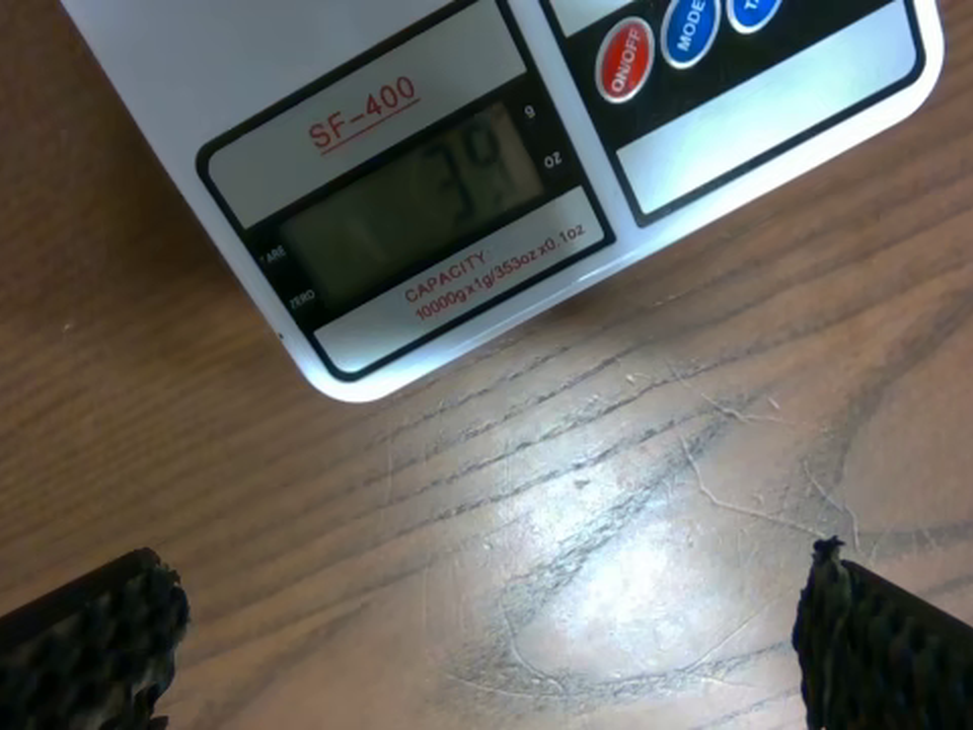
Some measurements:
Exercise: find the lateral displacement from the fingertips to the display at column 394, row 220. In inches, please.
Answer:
0.8 left
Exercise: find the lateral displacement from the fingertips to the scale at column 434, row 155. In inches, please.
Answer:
0.4 left
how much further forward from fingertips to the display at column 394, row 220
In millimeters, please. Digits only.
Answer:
64
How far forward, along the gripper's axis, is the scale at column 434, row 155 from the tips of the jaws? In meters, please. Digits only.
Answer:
0.066
